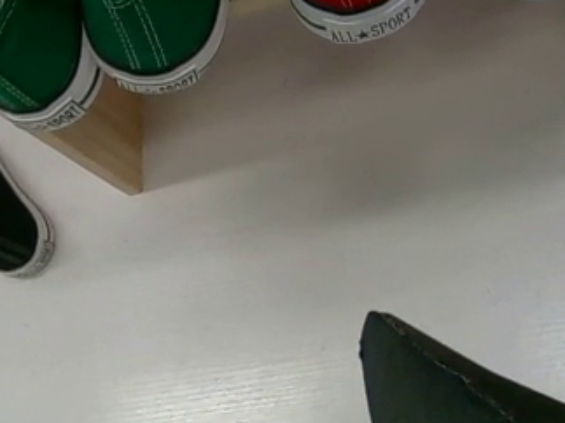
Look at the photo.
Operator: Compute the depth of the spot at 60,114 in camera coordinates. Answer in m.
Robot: 0.343 m.
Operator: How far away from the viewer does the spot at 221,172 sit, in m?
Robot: 0.567 m.
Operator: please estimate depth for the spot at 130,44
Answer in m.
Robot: 0.290 m.
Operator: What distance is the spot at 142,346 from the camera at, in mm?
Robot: 541 mm.
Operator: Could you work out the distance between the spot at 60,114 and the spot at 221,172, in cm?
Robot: 23.3 cm.
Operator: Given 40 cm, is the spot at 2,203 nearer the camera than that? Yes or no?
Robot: No.
